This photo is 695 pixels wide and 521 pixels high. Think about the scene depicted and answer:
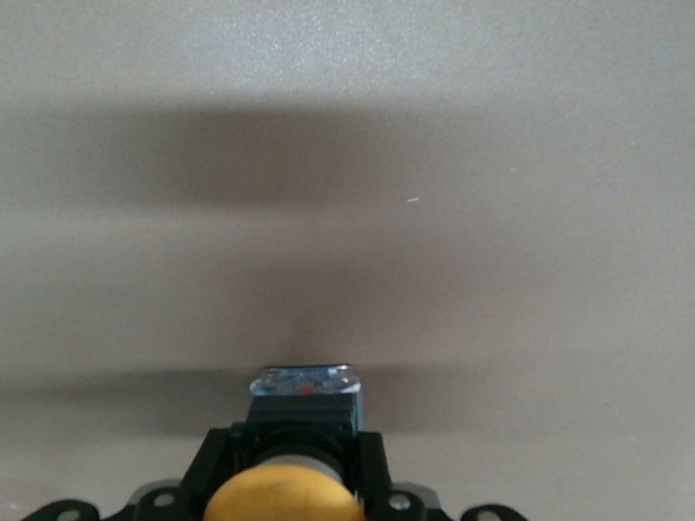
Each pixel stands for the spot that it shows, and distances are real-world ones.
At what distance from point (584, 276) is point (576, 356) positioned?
3.1 centimetres

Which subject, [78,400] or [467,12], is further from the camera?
[78,400]

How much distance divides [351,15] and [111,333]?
0.128 metres

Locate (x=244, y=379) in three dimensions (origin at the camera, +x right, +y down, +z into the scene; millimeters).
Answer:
(-37, 43, 180)

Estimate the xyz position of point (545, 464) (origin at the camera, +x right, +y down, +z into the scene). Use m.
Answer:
(0.078, 0.081, 0.201)

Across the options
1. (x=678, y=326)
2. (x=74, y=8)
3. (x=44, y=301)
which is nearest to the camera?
(x=74, y=8)

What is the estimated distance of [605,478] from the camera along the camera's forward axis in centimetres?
20.5

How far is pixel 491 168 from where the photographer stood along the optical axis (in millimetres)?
166

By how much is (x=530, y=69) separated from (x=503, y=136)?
2.1cm

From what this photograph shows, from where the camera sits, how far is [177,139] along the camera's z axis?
0.511 feet

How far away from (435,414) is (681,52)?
0.143 metres

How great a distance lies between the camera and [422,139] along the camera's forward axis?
0.530 feet

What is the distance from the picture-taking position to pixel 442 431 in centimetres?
19.3

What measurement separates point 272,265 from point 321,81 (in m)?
0.060

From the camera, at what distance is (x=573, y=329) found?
18.4 cm

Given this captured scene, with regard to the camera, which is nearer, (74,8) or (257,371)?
(74,8)

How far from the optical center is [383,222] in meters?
0.168

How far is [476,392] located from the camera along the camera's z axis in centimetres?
18.9

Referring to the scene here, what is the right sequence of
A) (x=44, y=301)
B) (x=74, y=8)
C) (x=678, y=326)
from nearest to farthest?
1. (x=74, y=8)
2. (x=44, y=301)
3. (x=678, y=326)

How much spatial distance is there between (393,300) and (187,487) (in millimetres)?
88

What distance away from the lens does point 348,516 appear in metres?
0.109

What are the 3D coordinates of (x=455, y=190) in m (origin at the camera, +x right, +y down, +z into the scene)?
(0.035, -0.022, 0.167)
